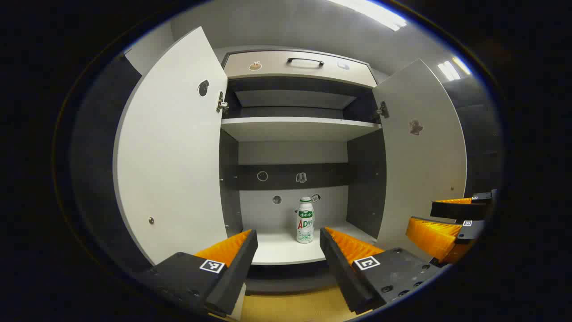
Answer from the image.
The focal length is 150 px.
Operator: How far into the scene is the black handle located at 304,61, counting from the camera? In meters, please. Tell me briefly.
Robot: Roughly 0.363 meters.
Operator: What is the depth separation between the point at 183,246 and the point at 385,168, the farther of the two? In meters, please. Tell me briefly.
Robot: Close to 0.238 meters.
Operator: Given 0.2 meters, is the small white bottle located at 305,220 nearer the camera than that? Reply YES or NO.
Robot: NO
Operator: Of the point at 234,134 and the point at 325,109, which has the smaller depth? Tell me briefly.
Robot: The point at 234,134 is closest.
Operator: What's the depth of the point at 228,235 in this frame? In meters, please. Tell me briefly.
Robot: That's 0.346 meters.
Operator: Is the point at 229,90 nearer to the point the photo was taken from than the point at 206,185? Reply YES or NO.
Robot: NO
